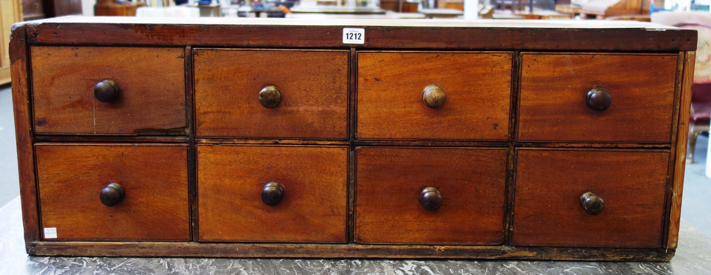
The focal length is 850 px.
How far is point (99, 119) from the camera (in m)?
1.257
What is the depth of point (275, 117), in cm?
125.9
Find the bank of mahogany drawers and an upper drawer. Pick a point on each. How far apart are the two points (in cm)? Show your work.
Bank of mahogany drawers: at (355, 149), depth ≈ 127.2 cm
Upper drawer: at (607, 102), depth ≈ 123.0 cm
Gap across the image ≈ 37.2 cm
Depth gap = 127.2 - 123.0 = 4.2 cm
Distance = √(gap across the image² + depth gap²) = √(37.2² + 4.2²) = 37.4 cm
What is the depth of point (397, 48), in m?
1.243
